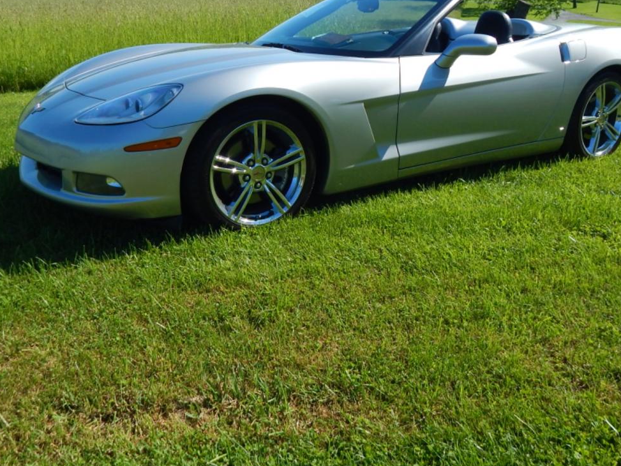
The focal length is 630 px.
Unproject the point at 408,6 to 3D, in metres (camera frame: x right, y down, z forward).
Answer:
(0.64, -1.49, 4.06)

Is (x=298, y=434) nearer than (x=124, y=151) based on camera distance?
Yes

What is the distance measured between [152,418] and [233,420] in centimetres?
26

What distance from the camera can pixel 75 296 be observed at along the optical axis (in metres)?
2.68

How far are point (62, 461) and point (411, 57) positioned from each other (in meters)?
2.84

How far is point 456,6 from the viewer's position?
4.02 meters

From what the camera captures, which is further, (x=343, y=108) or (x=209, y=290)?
(x=343, y=108)

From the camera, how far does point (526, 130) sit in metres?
4.21

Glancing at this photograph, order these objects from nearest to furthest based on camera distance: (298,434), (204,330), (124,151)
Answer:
1. (298,434)
2. (204,330)
3. (124,151)

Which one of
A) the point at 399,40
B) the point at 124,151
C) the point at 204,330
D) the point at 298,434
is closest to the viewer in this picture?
the point at 298,434

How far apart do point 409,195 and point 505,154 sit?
849 millimetres

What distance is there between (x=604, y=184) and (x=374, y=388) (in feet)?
8.97

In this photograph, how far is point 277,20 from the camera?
1281 cm

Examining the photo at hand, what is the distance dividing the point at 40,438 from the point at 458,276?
179 cm

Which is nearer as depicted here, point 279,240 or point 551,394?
point 551,394

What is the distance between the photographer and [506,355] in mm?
2285

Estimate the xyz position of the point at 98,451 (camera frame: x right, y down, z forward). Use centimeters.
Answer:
(-62, 63, 188)

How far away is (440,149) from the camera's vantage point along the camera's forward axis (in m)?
3.81

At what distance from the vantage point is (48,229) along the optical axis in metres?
3.27

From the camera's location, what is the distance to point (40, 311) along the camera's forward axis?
257cm

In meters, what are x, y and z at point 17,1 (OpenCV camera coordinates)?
(-6.23, -4.92, 13.21)

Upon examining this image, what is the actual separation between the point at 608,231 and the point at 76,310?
266cm

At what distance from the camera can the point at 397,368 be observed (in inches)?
87.9
